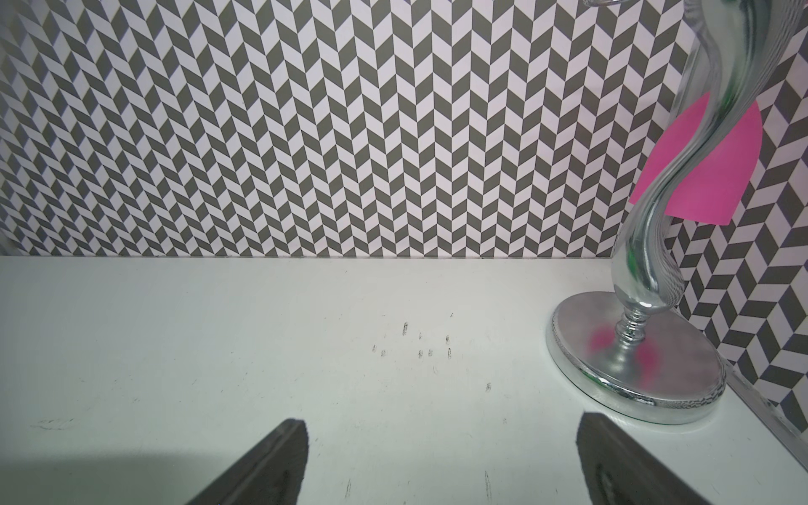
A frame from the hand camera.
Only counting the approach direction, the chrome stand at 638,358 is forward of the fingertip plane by 14 cm.
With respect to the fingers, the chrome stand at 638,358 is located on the right.
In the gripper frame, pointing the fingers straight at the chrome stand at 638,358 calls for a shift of 20 cm right and 10 cm down.
